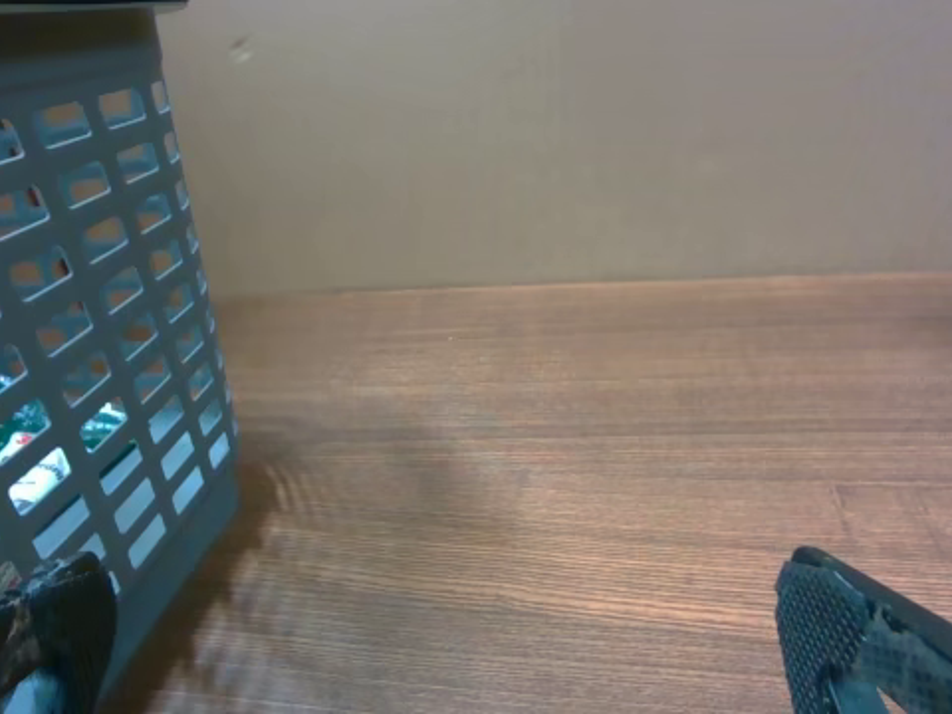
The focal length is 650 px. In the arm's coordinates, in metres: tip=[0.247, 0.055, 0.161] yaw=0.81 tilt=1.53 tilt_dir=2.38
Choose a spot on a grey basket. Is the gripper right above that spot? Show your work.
Grey basket: at (8, 260)
Going straight down, the gripper lands: below the image
Error right in the image ≈ -0.145 m
Error up in the image ≈ 0.135 m
Image right, in the arm's axes = (cos(yaw), sin(yaw)) = (cos(0.81), sin(0.81)) = (0.689, 0.724)
Image up, in the arm's axes = (-sin(yaw), cos(yaw)) = (-0.724, 0.689)
Move = error right × image right + error up × image up = -0.145 × (0.689, 0.724) + 0.135 × (-0.724, 0.689) = (-0.198, -0.012) m
Goal = tip + move = (0.247, 0.055) + (-0.198, -0.012) = (0.049, 0.043) m
Distance to move = √((-0.198)² + (-0.012)²) = 0.198 m
Lined up (within 0.02 m)? 0.198 ≥ 0.02, so no
